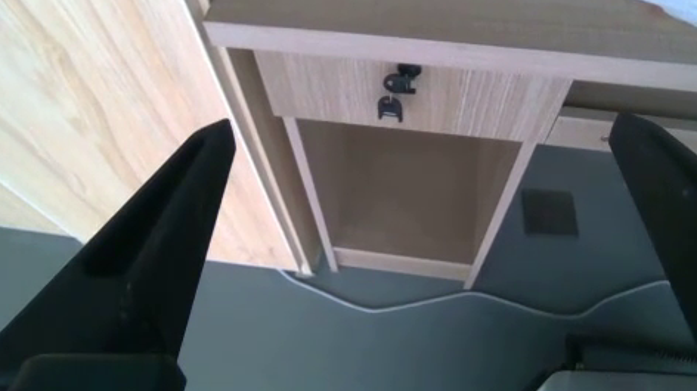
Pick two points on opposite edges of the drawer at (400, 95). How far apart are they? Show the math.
Actual span ≈ 27.5 cm
Opposite edges: (265, 83), (540, 109)
Span in the image = sqrt((540 - 265)^2 + (109 - 83)^2) = 276 px
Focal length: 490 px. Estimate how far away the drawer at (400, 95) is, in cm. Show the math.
Distance = focal length * actual span / span in the image = 490 * 27.5 / 276 = 48.8 cm
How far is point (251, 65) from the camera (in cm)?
52.7
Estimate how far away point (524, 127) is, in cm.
49.8
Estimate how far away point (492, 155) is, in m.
0.77
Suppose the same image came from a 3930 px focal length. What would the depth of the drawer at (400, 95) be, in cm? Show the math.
Distance = focal length * actual span / span in the image = 3930 * 27.5 / 276 = 391.6 cm
